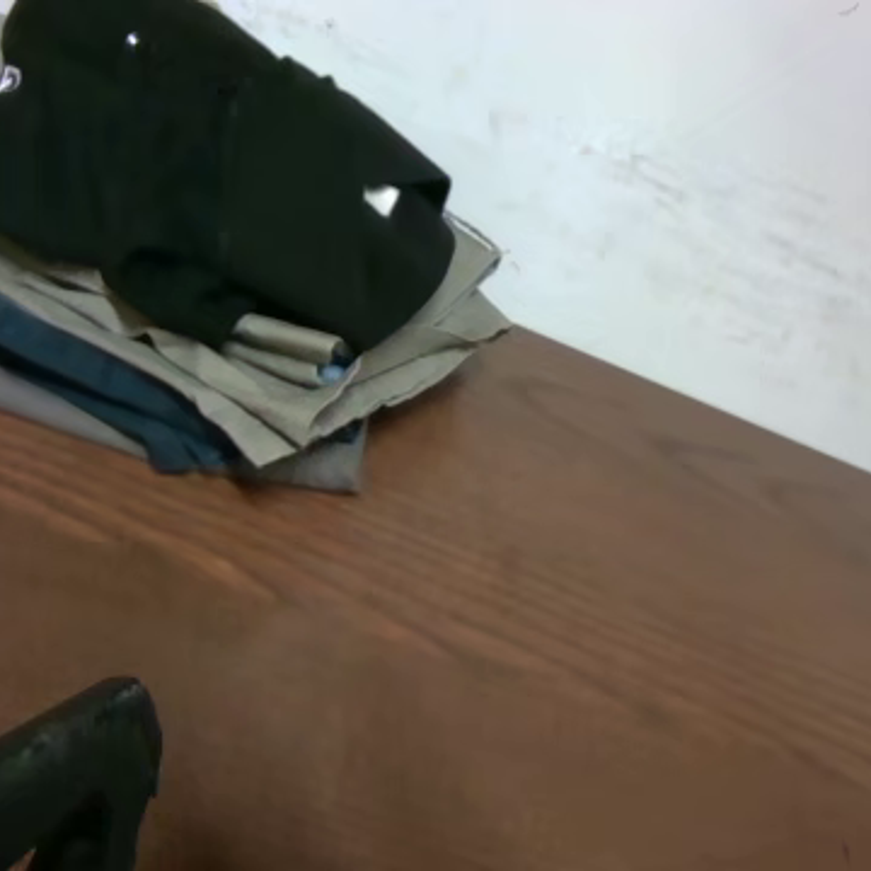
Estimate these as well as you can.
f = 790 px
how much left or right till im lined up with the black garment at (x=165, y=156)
Left 154 mm.
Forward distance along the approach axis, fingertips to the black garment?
275 mm.
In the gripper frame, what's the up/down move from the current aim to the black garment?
Up 34 mm.
